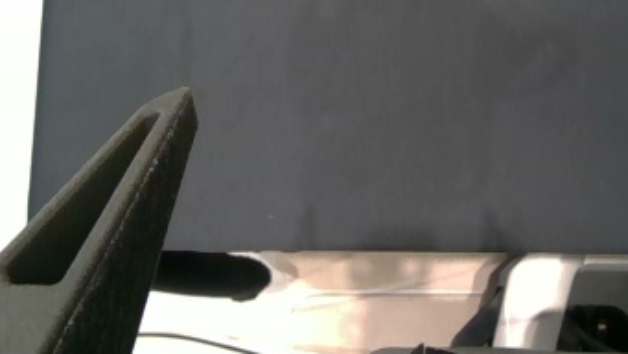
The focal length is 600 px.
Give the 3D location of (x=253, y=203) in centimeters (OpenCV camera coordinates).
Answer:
(-3.5, 1.5, 36.8)

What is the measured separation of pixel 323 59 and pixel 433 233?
124 millimetres

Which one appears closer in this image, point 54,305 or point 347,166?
point 54,305

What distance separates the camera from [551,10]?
343 millimetres

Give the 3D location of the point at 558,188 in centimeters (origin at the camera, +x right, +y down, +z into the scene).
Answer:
(14.4, 0.7, 34.0)

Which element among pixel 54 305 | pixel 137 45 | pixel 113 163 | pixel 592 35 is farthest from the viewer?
pixel 137 45

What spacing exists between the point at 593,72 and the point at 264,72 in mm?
199

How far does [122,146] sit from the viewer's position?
0.348 feet

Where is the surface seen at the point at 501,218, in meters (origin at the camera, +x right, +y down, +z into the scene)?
(0.111, 0.024, 0.345)

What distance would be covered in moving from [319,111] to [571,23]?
0.161 meters

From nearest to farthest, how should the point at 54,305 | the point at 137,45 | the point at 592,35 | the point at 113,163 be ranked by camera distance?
1. the point at 54,305
2. the point at 113,163
3. the point at 592,35
4. the point at 137,45

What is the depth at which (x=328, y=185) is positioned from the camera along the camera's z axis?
36.1 centimetres

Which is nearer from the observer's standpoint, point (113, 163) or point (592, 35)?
point (113, 163)

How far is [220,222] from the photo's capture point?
14.59 inches

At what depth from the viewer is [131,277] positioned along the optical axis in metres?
0.094

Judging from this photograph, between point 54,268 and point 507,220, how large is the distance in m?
0.297

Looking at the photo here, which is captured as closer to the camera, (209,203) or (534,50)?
(534,50)

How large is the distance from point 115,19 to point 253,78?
0.097 m

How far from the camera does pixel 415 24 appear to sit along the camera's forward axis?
1.165ft

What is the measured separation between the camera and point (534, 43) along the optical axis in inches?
13.53

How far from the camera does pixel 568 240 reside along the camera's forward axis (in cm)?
33.8

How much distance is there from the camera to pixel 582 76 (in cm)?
33.9

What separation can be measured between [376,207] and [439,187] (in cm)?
3.9
